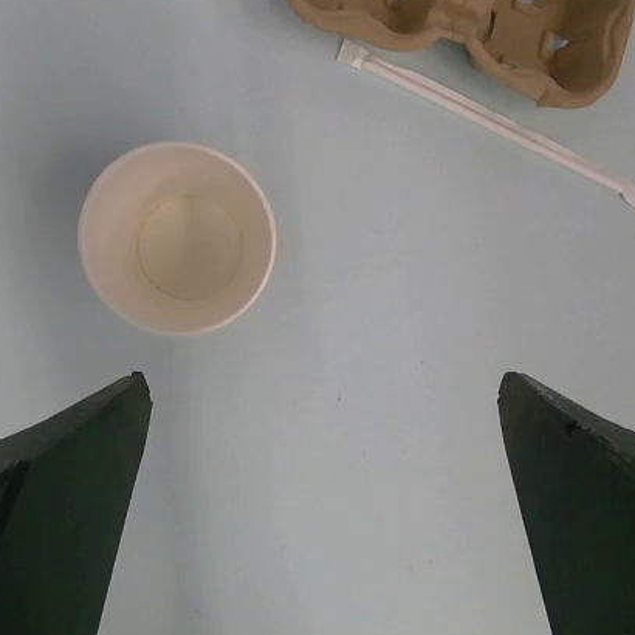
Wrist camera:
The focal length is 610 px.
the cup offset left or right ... 8.7 cm left
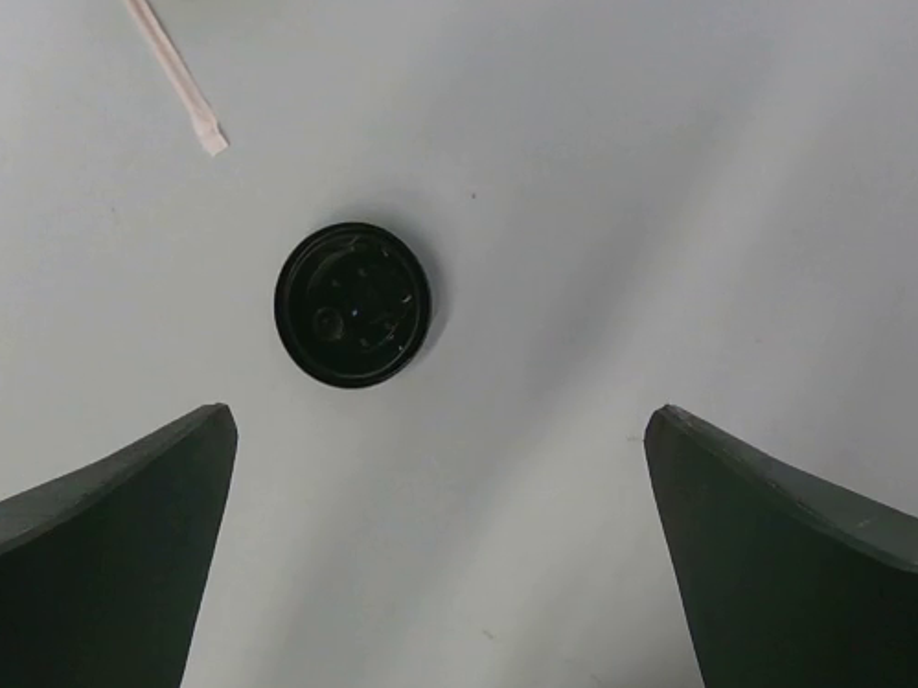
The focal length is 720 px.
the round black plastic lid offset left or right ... 5.0 cm left
